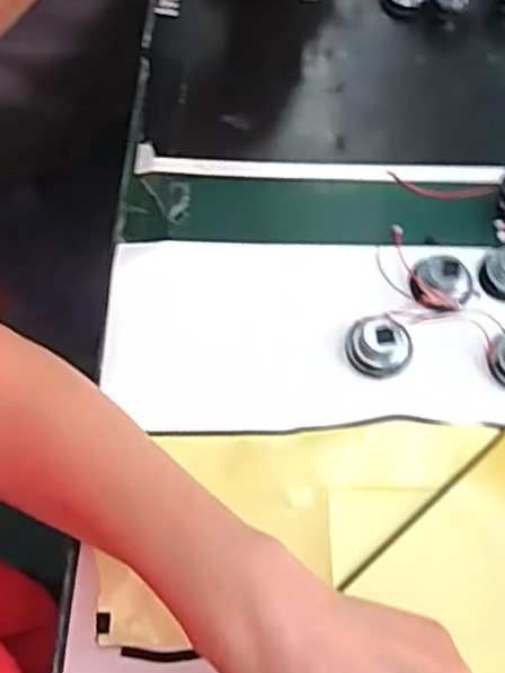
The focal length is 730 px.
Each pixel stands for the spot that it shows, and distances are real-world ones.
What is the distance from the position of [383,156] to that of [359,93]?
0.056 meters

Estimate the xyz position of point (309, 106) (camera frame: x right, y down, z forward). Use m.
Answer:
(0.040, -0.156, 0.499)

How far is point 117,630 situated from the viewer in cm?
35.7

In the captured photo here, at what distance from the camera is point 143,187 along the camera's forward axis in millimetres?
475

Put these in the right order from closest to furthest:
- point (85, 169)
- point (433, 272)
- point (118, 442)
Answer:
point (118, 442) < point (433, 272) < point (85, 169)

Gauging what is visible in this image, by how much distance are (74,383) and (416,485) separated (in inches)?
7.19

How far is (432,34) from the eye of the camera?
0.533m

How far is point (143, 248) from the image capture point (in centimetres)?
45.2

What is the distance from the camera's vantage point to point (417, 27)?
53.6cm

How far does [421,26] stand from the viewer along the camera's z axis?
53.5 centimetres

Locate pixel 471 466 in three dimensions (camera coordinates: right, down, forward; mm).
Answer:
(116, 68, 381)

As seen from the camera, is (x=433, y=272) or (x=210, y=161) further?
(x=210, y=161)

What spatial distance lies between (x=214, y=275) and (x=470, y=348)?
6.17 inches

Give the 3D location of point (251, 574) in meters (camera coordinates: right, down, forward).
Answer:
(0.000, 0.092, 0.282)

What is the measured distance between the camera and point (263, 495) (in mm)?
384

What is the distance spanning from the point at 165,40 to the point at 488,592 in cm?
42.0

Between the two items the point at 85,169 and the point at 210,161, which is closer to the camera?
the point at 210,161

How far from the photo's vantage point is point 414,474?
0.385 metres

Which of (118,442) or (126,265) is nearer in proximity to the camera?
(118,442)

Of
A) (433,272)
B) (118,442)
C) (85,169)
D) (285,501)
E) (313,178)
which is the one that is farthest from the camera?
(85,169)

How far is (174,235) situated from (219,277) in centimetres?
4.1

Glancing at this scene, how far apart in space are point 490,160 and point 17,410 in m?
0.332

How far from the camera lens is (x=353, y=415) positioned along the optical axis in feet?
1.323
